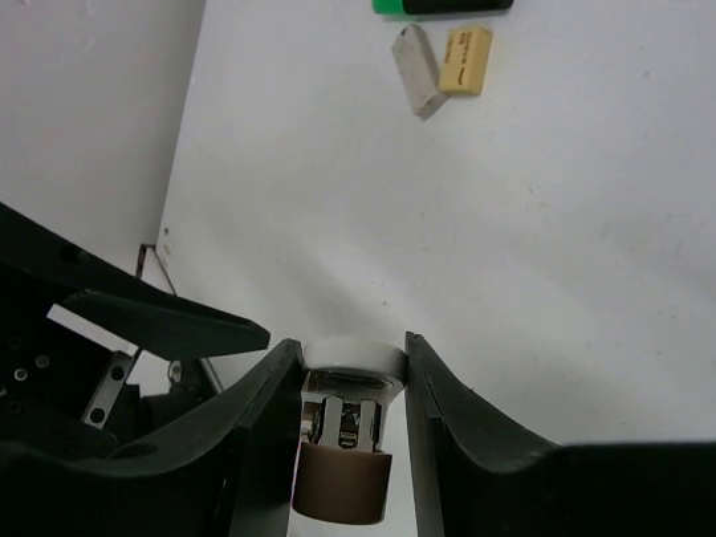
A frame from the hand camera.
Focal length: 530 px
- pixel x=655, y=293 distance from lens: 20.1 centimeters
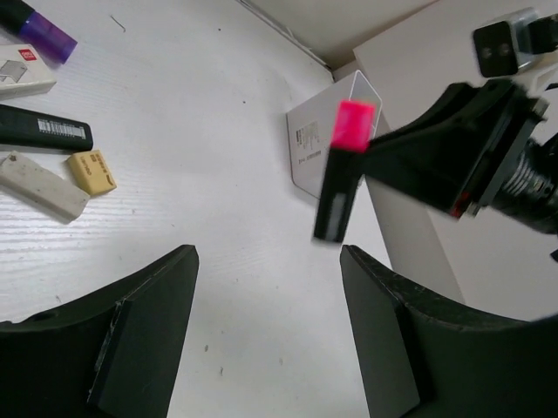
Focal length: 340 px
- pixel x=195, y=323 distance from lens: 30.3 centimeters
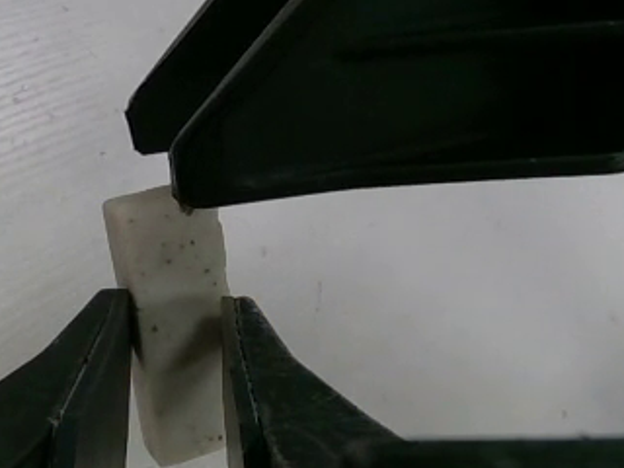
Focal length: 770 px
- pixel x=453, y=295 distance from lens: 40.6 centimeters
